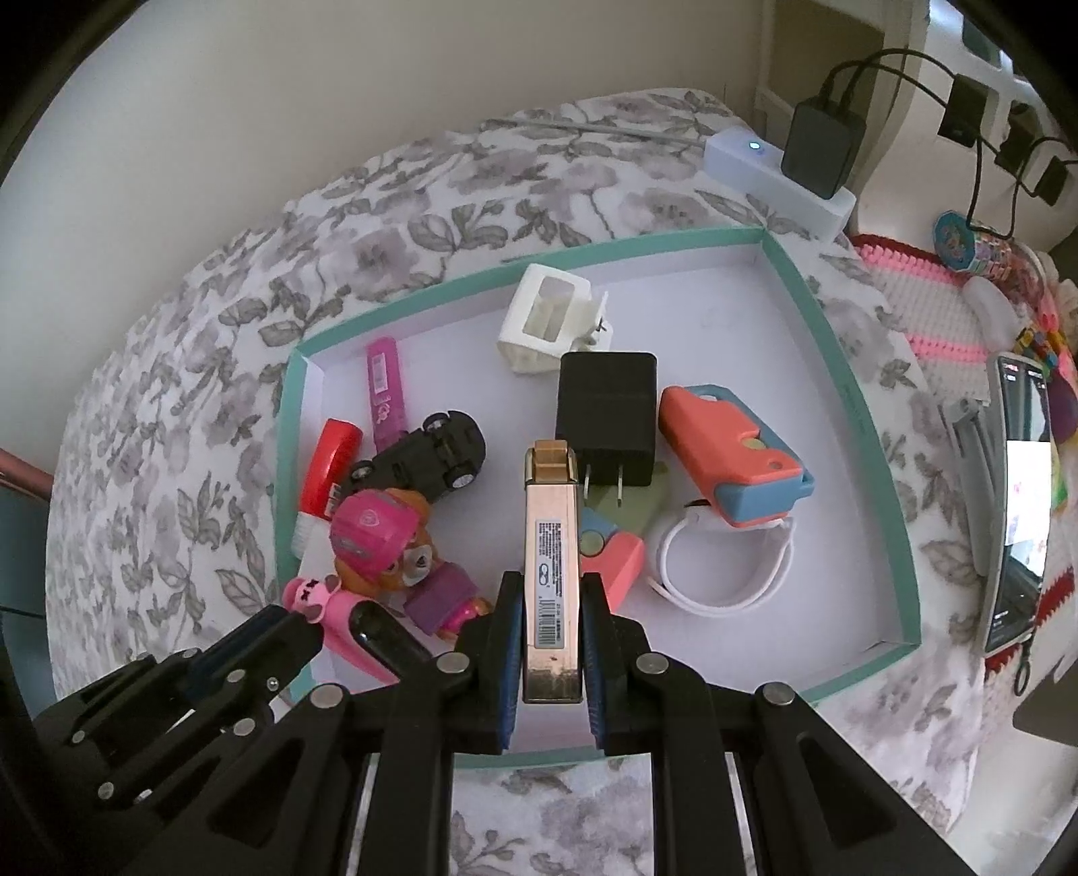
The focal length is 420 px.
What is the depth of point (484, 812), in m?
0.153
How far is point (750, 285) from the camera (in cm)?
20.2
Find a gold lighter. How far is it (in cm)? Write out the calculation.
Pixel: (552, 567)
Edge pixels: (525, 571), (579, 571)
Span in the image = 579 − 525 = 54 px
Physical span ≈ 1.5 cm
Depth = focal length × physical span / span in the image = 420 × 1.5 / 54 = 11.7 cm
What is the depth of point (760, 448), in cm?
13.3
